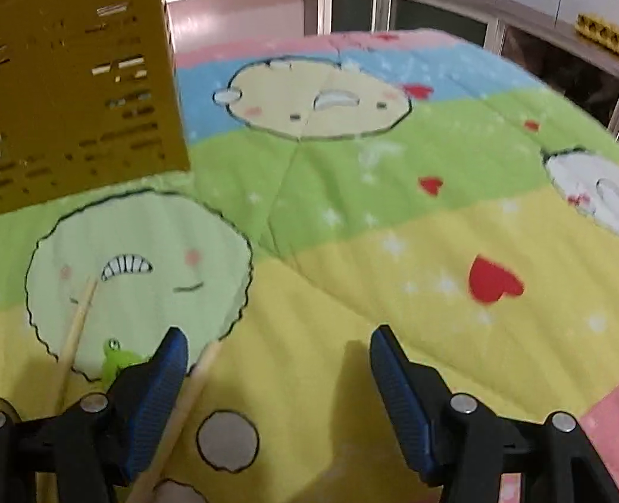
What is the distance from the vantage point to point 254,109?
252 millimetres

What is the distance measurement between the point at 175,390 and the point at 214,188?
0.409 feet

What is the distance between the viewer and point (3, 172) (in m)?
0.17

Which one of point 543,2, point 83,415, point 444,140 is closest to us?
point 83,415

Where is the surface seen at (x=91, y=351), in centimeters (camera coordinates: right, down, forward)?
(-8.7, 4.2, 12.6)

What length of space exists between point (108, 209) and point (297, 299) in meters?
0.12

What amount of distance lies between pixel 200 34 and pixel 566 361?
1.22 m

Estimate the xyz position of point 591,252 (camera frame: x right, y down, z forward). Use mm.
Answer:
(156, 2, 157)

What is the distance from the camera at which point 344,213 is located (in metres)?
0.18

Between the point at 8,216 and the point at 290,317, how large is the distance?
0.641 feet

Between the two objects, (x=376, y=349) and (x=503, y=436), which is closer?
(x=503, y=436)

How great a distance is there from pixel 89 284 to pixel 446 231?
171 mm

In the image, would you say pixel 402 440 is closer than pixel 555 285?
Yes

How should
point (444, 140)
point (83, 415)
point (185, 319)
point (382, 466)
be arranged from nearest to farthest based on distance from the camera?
point (83, 415), point (382, 466), point (185, 319), point (444, 140)

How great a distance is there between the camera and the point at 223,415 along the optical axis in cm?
11.6

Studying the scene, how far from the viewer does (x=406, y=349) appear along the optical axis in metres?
0.13

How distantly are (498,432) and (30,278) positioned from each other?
7.89 inches

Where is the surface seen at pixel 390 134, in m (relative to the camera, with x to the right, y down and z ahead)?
(0.054, -0.075, 0.225)

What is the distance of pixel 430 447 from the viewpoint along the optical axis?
0.07 metres

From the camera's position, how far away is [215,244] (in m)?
0.17

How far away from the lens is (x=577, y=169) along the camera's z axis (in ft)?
0.67

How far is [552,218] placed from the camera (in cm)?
17.4

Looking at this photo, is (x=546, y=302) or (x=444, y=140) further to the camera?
(x=444, y=140)
